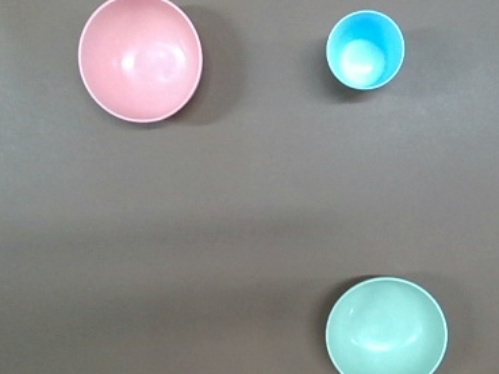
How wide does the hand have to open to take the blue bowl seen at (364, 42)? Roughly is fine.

82 mm

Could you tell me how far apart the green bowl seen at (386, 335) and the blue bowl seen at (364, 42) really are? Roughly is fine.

343 mm

